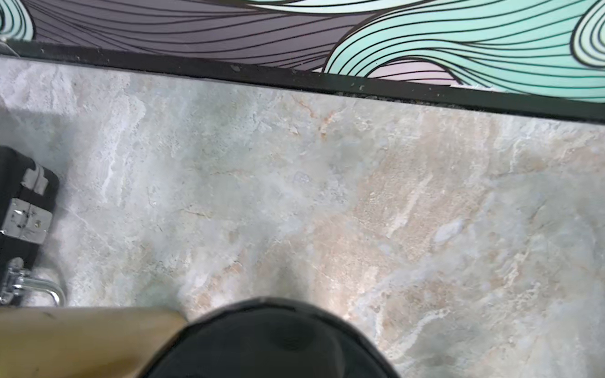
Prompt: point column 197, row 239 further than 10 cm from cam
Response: Yes.

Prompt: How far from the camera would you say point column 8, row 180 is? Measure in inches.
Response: About 9.4 in.

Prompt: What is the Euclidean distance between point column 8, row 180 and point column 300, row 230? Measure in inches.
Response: About 9.6 in.

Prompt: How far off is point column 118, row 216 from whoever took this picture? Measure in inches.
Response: About 11.5 in.

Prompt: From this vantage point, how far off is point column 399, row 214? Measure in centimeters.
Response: About 30.4 cm.

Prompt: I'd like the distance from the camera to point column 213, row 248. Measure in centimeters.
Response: About 28.6 cm.

